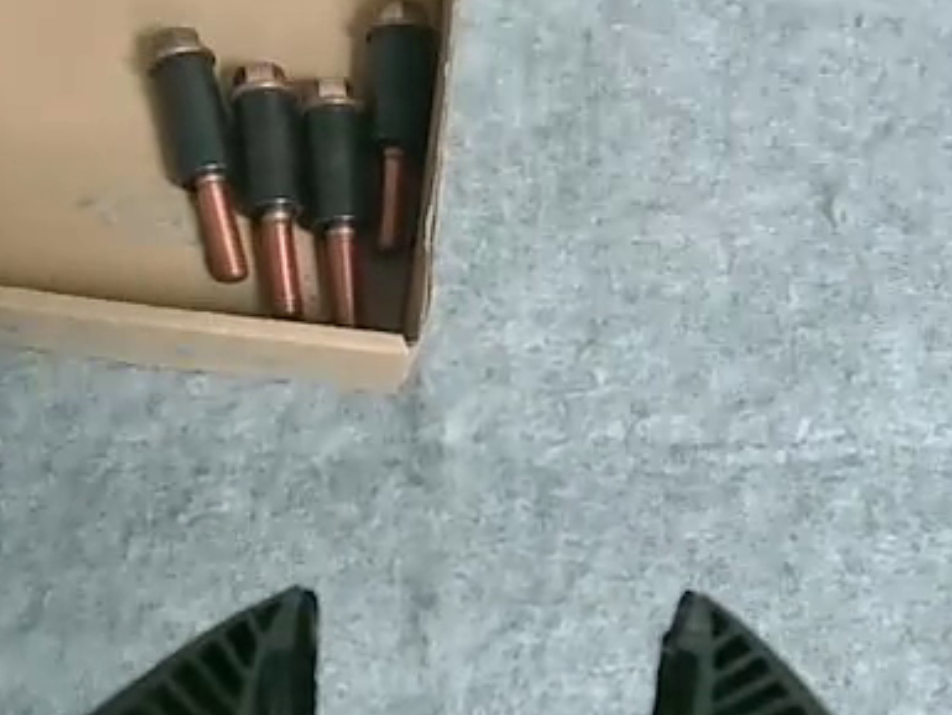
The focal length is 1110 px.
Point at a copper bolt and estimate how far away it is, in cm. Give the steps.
Position in the image: (216, 216)
Opposite edges: (207, 177), (230, 281)
Span in the image = √((230 − 207)² + (281 − 177)²) = 107 px
Actual span ≈ 3.1 cm
Depth = focal length × actual span ÷ span in the image = 1110 × 3.1 ÷ 107 = 32.2 cm
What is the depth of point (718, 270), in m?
0.338
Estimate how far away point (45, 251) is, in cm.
32.5
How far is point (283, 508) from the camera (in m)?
0.315
